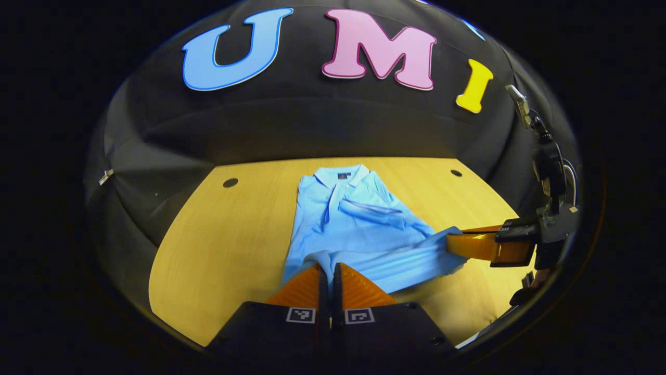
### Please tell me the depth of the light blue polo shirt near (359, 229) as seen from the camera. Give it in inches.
13.0 in

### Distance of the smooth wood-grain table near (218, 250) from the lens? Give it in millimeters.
270 mm

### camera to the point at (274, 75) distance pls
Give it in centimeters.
30.7 cm

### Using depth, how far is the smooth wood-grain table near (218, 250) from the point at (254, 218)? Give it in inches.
4.8 in

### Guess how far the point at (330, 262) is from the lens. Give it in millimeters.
143 mm

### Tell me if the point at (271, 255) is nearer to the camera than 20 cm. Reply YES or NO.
NO

